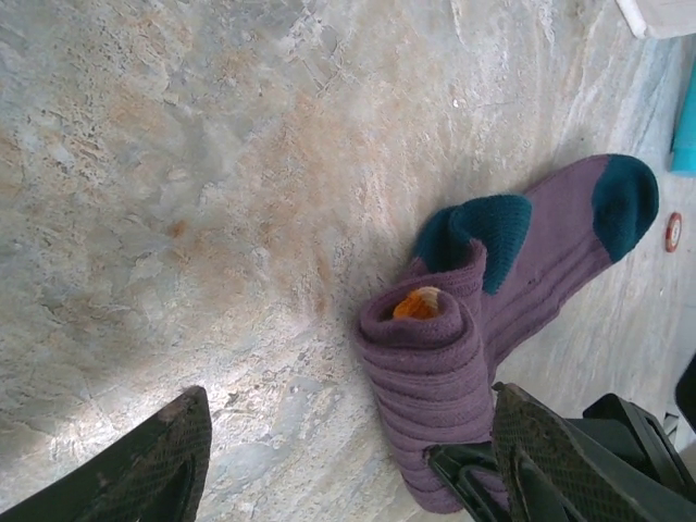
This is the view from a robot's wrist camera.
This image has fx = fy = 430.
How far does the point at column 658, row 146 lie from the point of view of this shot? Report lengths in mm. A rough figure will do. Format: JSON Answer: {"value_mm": 355}
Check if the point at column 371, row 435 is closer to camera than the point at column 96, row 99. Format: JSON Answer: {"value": false}
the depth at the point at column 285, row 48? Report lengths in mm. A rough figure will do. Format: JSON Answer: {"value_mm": 124}
